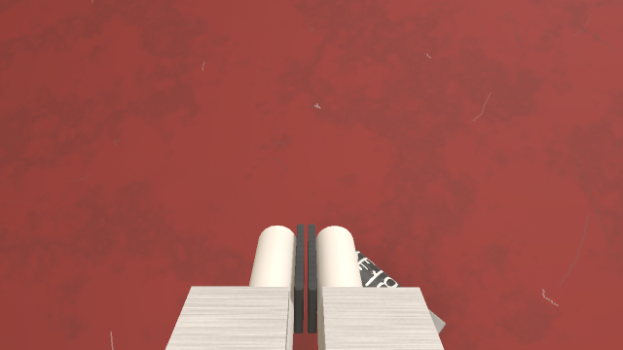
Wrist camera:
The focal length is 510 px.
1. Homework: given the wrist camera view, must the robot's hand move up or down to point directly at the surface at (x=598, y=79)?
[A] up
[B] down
[A] up
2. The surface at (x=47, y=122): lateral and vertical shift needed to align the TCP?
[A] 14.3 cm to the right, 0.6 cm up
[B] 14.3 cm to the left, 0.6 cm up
[B] 14.3 cm to the left, 0.6 cm up
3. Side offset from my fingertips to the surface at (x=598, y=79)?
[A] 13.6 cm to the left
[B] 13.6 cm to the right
[B] 13.6 cm to the right
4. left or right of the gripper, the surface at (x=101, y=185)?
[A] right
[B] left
[B] left
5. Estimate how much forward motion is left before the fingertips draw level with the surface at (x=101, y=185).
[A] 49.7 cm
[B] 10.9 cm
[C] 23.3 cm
[B] 10.9 cm
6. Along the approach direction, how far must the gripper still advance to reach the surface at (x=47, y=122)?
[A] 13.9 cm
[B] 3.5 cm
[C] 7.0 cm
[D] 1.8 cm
[A] 13.9 cm
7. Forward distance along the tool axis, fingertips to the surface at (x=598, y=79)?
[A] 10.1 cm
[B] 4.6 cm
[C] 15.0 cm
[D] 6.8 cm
[A] 10.1 cm
